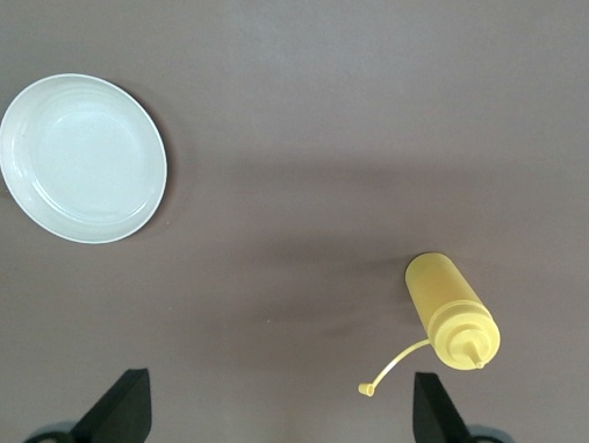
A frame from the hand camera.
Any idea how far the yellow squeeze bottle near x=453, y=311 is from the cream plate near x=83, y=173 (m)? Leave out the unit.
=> 0.455
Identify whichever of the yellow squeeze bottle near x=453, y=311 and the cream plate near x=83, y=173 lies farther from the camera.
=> cream plate
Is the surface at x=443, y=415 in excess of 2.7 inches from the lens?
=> yes
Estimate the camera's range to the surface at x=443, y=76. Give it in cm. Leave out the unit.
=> 50.4
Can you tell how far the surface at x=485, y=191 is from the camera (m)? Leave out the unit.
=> 0.537
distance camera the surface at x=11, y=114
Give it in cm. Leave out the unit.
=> 52.9
